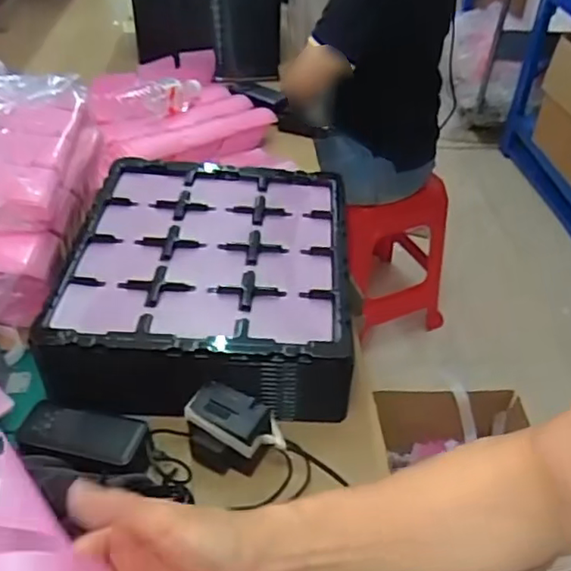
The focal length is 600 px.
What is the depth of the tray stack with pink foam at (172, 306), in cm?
77.5
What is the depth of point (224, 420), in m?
0.60
